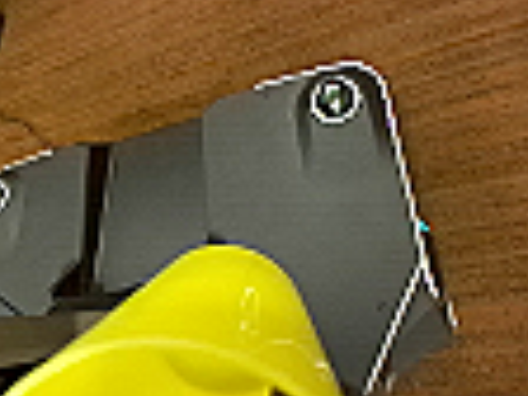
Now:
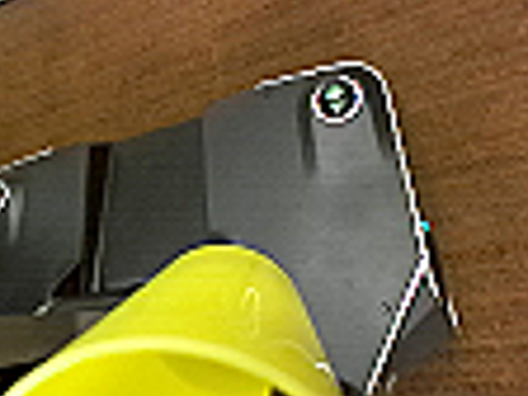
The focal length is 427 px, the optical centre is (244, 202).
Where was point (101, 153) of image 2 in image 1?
[101, 153]
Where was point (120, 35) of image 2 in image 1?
[119, 35]
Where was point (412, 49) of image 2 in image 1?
[411, 49]
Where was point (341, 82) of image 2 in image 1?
[340, 82]
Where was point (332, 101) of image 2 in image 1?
[331, 101]
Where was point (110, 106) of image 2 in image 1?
[110, 106]
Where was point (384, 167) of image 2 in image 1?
[382, 168]
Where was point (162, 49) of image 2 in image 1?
[162, 49]
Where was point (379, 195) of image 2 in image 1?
[378, 195]
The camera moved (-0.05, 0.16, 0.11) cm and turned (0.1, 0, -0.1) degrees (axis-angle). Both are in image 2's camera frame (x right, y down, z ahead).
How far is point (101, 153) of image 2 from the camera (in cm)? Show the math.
Same point in image 1: (101, 153)
Lens distortion: small
With the camera's turn undone = (101, 153) rotated by (-0.1, 0, 0.1) degrees = (101, 154)
Parallax in y = 154 - 153 = 1 px, too small to triangulate
Estimated depth ≈ 65.5 cm
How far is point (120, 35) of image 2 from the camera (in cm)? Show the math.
Same point in image 1: (119, 35)
Lens distortion: small
With the camera's turn undone = (119, 35) rotated by (-0.1, 0, 0.1) degrees = (119, 36)
Parallax in x = 119 - 120 = -1 px, too small to triangulate
Estimated depth ≈ 89.0 cm
